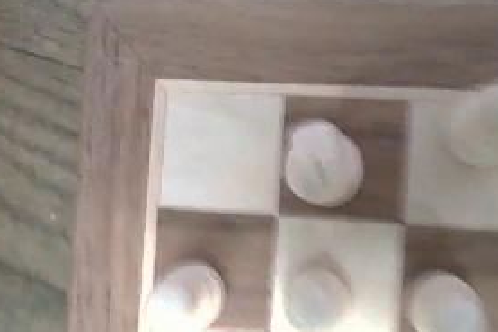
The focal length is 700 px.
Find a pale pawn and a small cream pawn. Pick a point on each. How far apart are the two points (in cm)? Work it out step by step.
Pale pawn: at (189, 297), depth ≈ 17.2 cm
Small cream pawn: at (444, 309), depth ≈ 14.3 cm
Gap in the image plane ≈ 5.4 cm
Depth gap = 17.2 − 14.3 = 2.9 cm
Straight-line distance = √(gap in the image plane² + depth gap²) = √(5.4² + 2.9²) = 6.1 cm
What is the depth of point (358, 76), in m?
0.173
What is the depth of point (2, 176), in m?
0.216
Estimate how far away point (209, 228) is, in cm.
17.8
